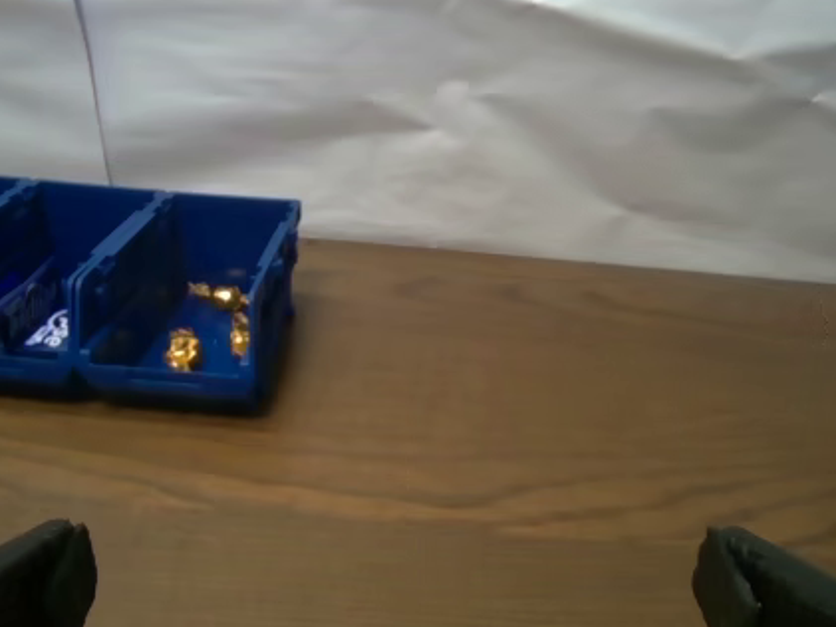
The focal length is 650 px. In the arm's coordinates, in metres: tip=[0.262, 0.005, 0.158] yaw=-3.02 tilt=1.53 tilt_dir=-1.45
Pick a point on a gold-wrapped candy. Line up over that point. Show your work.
Gold-wrapped candy: at (181, 356)
Going straight down, the gripper lands: below the picture
Offset right in the picture ≈ -0.136 m
Offset up in the picture ≈ 0.274 m
Picture right, in the arm's axes = (cos(yaw), sin(yaw)) = (cos(-3.02), sin(-3.02)) = (-0.993, -0.121)
Picture up, in the arm's axes = (-sin(yaw), cos(yaw)) = (0.121, -0.993)
Move = offset right × picture right + offset up × picture up = -0.136 × (-0.993, -0.121) + 0.274 × (0.121, -0.993) = (0.168, -0.256) m
Goal = tip + move = (0.262, 0.005) + (0.168, -0.256) = (0.430, -0.251) m
Distance to move = √(0.168² + (-0.256)²) = 0.306 m
Already lined up (within 0.02 m)? 0.306 ≥ 0.02, so no
